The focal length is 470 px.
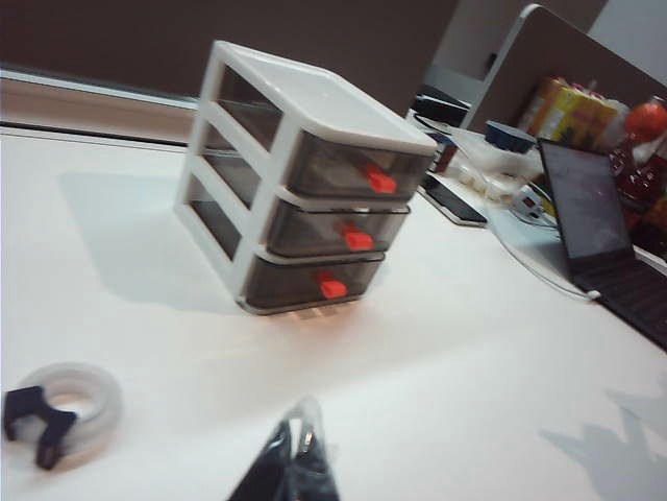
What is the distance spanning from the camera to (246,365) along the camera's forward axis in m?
0.325

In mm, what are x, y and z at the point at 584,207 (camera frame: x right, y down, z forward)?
(396, -73, 778)

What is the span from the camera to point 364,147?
329mm

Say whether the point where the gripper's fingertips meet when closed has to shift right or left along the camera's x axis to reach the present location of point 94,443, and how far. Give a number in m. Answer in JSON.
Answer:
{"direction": "left", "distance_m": 0.117}

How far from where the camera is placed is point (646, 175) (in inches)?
36.45

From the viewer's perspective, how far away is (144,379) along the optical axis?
28.6 cm

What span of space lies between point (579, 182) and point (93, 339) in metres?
0.764

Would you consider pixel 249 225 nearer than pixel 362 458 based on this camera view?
No

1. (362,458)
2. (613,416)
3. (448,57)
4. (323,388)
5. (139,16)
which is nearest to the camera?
(362,458)

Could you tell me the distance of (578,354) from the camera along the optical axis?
521mm

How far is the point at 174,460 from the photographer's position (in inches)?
9.87

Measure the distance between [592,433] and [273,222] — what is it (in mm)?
325

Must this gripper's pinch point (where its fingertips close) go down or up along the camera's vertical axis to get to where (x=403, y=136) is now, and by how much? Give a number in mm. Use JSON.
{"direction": "up", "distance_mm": 126}

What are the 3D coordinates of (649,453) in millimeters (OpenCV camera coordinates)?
(269, 176, 413)

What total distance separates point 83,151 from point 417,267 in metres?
0.377

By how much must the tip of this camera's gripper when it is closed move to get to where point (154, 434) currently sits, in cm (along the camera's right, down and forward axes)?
(-9.3, 6.1, 16.4)

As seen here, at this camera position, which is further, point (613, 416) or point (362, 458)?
point (613, 416)

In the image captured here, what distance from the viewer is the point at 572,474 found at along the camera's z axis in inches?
14.03

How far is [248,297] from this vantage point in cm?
36.7

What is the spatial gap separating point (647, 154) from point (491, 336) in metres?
0.697

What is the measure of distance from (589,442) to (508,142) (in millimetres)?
660

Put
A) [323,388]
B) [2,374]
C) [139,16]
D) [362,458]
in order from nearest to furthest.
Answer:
[2,374], [362,458], [323,388], [139,16]

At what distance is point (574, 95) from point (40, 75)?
96.6 centimetres

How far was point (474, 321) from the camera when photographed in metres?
0.495

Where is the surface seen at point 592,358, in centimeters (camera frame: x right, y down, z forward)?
(27.5, 11.7, 52.3)

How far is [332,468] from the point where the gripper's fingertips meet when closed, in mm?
209

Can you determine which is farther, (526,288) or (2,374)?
(526,288)
